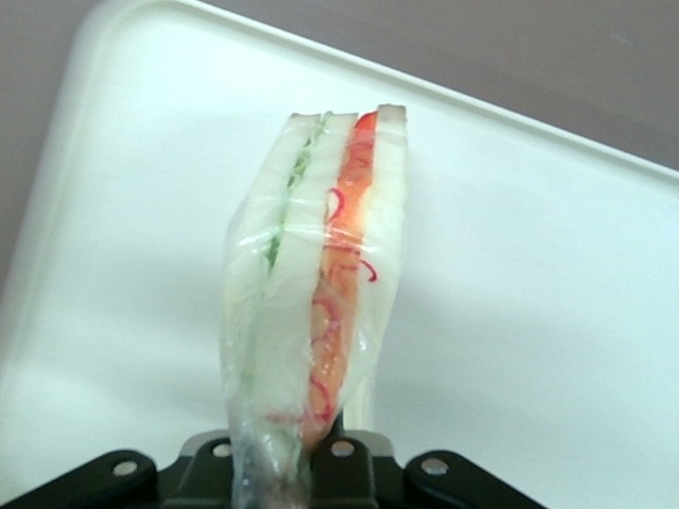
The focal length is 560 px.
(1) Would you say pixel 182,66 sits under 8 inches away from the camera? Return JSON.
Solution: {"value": false}
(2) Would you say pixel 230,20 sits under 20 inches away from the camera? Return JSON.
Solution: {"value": true}
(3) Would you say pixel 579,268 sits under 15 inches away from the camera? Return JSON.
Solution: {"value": true}
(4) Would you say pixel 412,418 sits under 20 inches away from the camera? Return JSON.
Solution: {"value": true}
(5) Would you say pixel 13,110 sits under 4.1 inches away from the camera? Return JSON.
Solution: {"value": false}
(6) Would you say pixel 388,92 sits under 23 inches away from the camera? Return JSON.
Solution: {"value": true}
